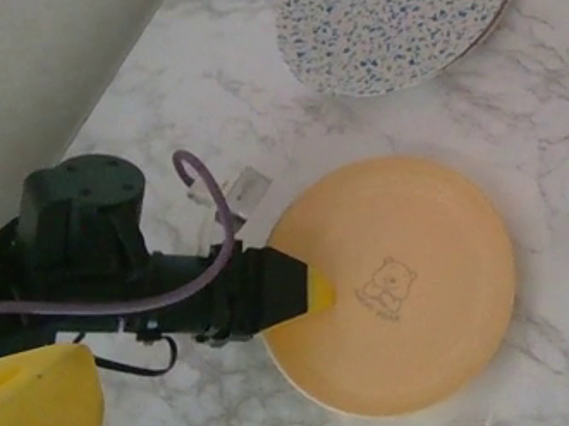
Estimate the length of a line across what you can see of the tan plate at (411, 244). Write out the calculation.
Physical size ≈ 19.9 cm
Edges: (384, 414), (397, 158)
Size in pixels = √((397 - 384)² + (414 - 158)²) = 256 px
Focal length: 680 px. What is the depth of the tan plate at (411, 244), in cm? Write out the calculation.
Distance = focal length × physical size / size in pixels = 680 × 19.9 / 256 = 52.9 cm
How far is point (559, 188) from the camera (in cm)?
52.2
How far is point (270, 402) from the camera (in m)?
0.532
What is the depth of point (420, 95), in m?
0.623
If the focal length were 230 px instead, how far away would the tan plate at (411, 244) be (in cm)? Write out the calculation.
Distance = focal length × physical size / size in pixels = 230 × 19.9 / 256 = 17.9 cm
